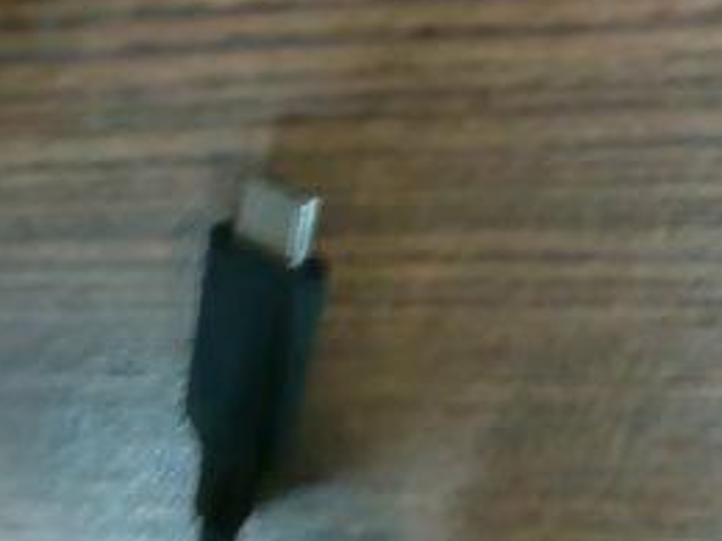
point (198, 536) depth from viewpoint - 107 mm
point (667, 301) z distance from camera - 88 mm
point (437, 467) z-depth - 99 mm
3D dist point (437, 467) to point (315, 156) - 37 mm
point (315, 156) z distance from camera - 87 mm
